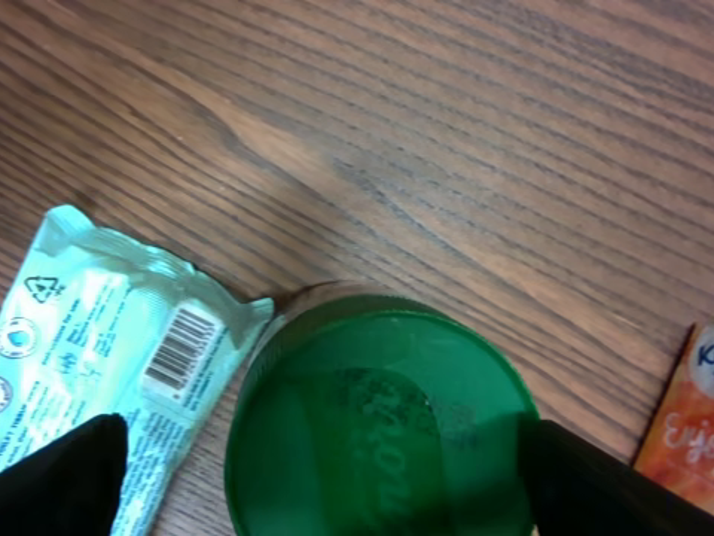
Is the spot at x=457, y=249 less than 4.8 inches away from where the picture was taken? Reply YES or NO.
NO
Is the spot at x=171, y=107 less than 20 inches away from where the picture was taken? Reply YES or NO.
YES
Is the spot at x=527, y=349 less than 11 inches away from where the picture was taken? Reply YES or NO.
YES
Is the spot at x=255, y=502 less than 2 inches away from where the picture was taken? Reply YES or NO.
NO
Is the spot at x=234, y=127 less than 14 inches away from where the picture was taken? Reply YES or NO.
YES
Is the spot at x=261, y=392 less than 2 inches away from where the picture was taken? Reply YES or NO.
NO
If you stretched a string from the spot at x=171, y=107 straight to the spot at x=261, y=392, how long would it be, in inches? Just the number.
4.9
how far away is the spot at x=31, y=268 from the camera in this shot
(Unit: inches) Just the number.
5.8
